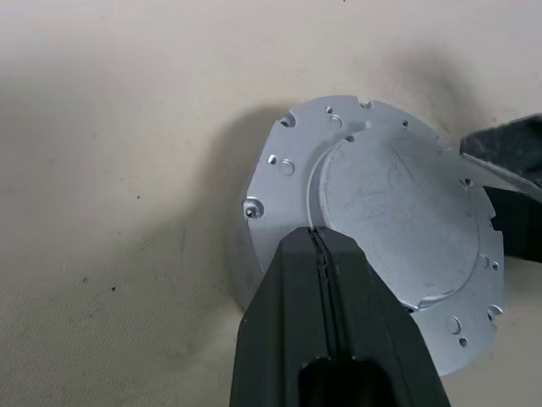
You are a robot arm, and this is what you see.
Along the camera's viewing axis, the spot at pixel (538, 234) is 0.145 metres out.
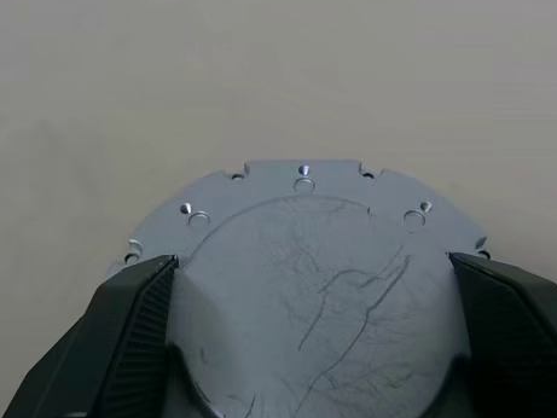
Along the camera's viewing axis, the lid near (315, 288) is 0.092 metres out.
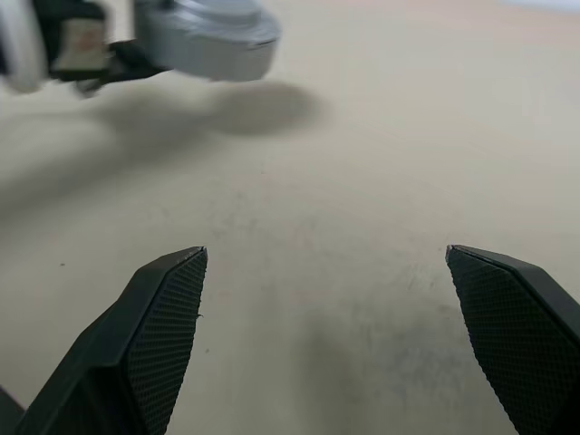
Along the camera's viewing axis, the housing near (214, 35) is 0.191 metres out.
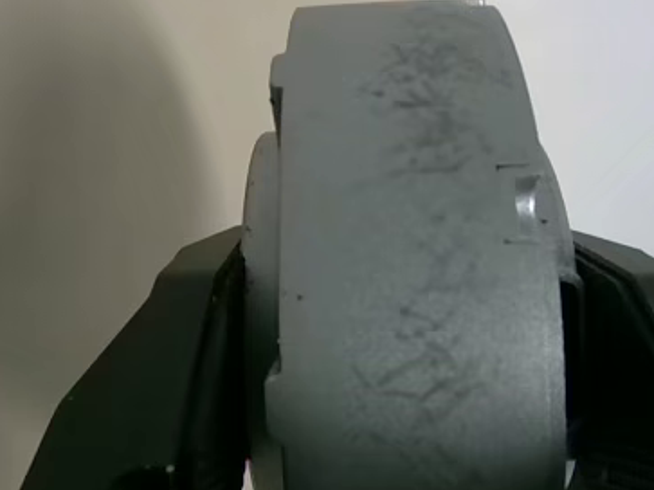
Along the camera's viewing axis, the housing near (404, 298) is 0.071 metres out.
